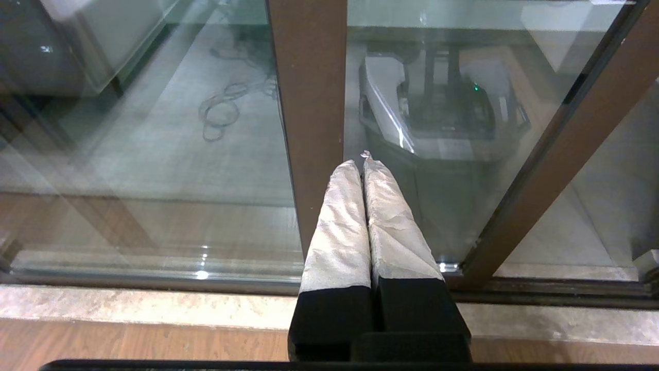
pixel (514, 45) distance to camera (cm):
42.0
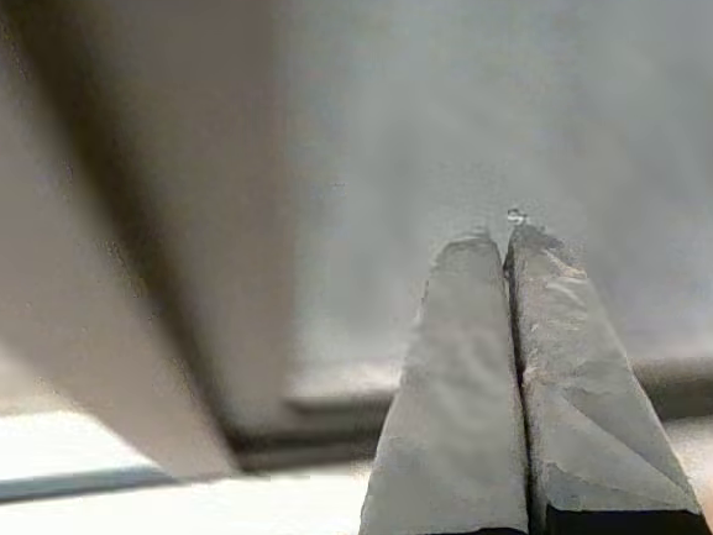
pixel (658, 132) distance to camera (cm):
143.3
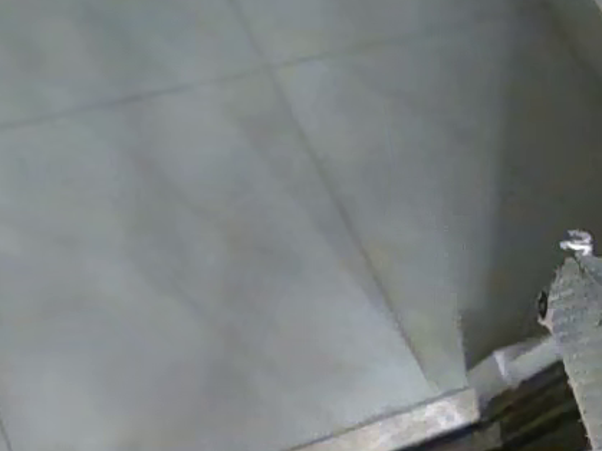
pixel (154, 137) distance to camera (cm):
148.9
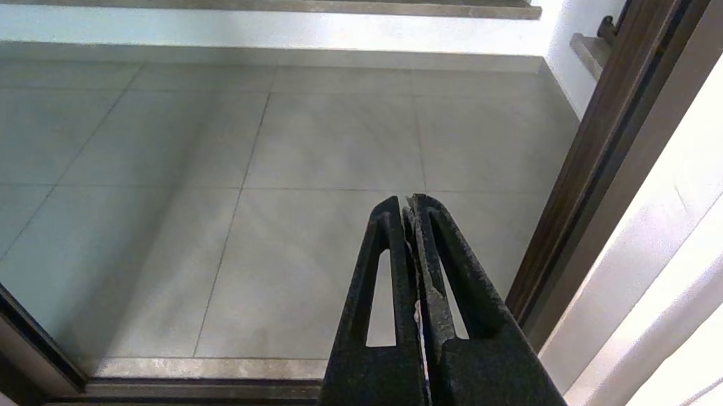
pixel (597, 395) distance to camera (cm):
56.9
